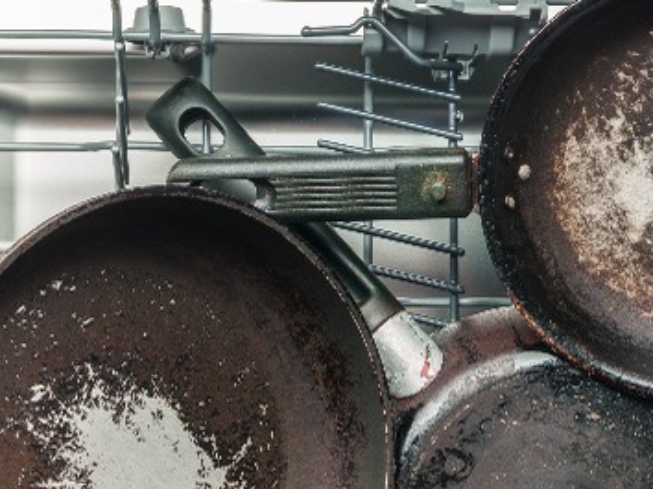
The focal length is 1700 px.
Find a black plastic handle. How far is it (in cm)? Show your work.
Pixel: (327, 240)
Endpoints: (168, 89), (434, 377)
Apparent span = √((434 - 168)² + (377 - 89)²) = 392 px
Physical span ≈ 18.2 cm
Depth = focal length × physical span / apparent span = 1700 × 18.2 / 392 = 78.9 cm
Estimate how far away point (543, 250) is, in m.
0.799
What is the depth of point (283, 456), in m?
0.816
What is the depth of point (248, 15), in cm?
85.5
